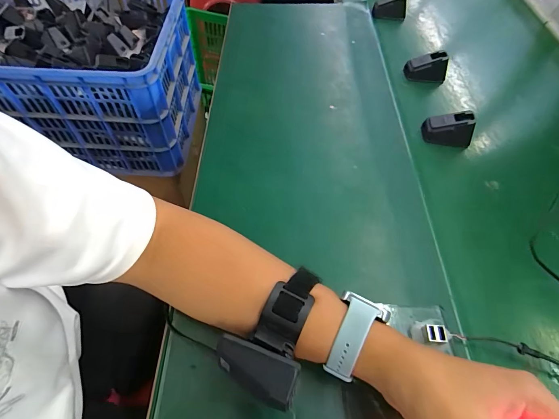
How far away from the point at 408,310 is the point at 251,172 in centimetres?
26.3

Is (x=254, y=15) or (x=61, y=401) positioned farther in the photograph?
(x=254, y=15)

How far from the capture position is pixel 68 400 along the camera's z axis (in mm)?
328

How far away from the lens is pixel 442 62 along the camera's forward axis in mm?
533

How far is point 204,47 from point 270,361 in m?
1.51

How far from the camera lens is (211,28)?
1351mm

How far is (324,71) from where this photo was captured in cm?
55.7

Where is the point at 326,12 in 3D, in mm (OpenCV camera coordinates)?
(99, -413, 662)

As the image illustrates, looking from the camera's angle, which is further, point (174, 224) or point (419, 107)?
point (419, 107)

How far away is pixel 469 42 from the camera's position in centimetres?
114.2

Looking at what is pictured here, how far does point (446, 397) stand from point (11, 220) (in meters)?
0.29

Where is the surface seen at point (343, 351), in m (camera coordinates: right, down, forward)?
(0.049, 0.110, 0.244)

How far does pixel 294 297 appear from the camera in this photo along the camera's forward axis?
10.11 inches

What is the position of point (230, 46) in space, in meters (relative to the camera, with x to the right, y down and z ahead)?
(-0.098, -0.329, 0.635)

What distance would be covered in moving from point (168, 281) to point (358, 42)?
55.1 centimetres

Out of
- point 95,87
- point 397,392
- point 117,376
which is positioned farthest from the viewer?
point 95,87

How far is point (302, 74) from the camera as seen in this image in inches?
22.26

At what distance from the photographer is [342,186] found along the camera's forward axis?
0.42 m

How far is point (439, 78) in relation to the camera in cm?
54.6

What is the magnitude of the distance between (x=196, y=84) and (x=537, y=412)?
3.426 feet

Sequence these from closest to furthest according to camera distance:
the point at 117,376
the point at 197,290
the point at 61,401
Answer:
the point at 197,290
the point at 61,401
the point at 117,376

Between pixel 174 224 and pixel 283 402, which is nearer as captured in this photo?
pixel 283 402

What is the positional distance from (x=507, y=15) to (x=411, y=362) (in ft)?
3.70
